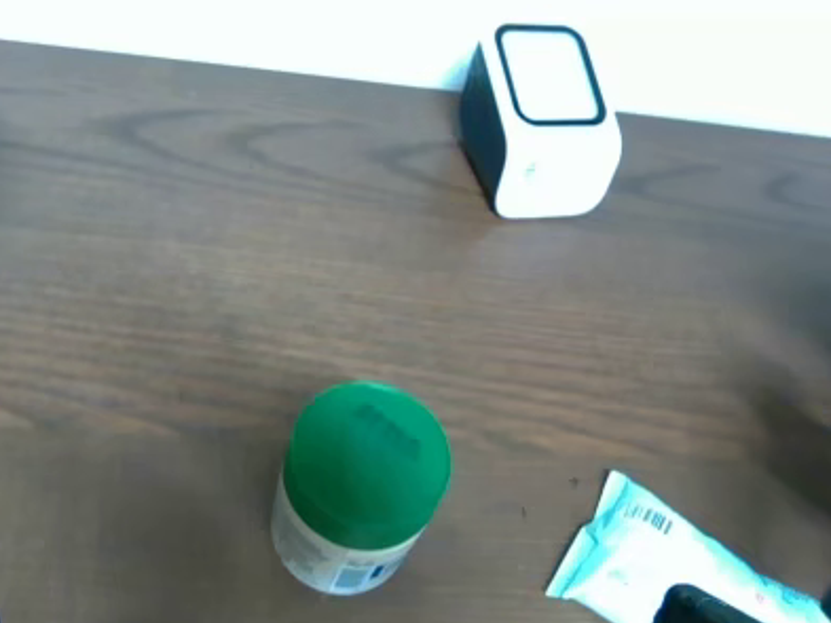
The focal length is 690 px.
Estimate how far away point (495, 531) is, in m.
0.353
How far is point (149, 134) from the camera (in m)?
0.495
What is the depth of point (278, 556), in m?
0.329
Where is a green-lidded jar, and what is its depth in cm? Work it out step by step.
Pixel: (364, 478)
Opposite edges: (289, 455), (425, 523)
Span in pixels = √((425 - 289)² + (523 - 455)²) = 152 px
Actual span ≈ 5.9 cm
Depth = focal length × actual span / span in pixels = 690 × 5.9 / 152 = 26.8 cm
